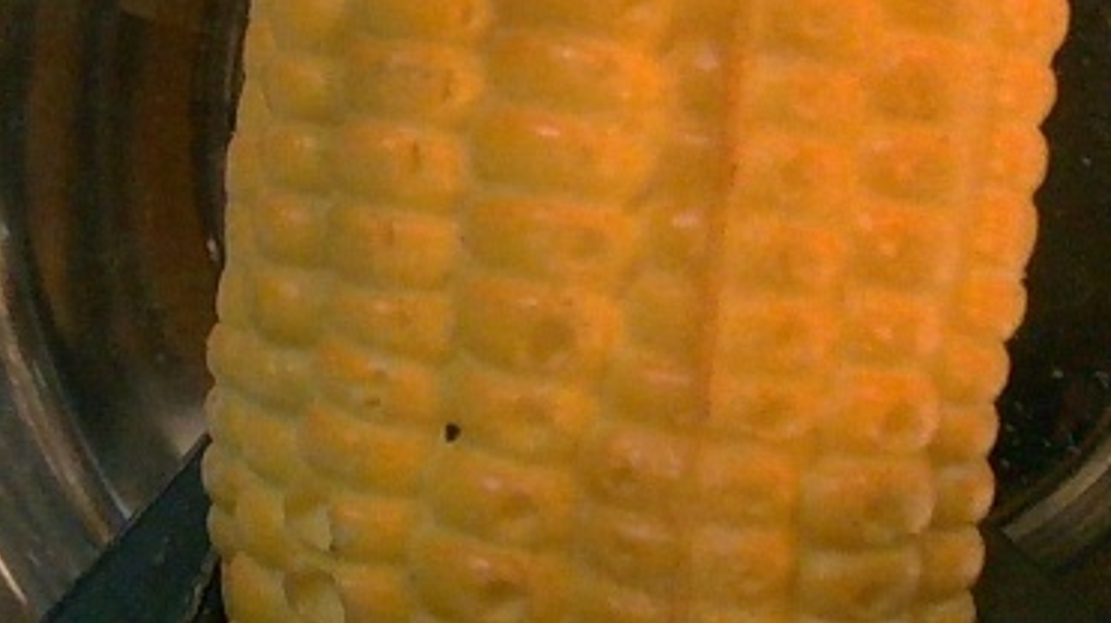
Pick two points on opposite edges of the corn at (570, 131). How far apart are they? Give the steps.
Physical size: about 4.6 cm
Opposite edges: (243, 101), (1042, 176)
Size in pixels = sqrt((1042 - 243)^2 + (176 - 101)^2) = 803 px
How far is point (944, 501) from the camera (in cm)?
6.4
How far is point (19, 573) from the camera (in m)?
0.18
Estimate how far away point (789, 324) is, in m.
0.06
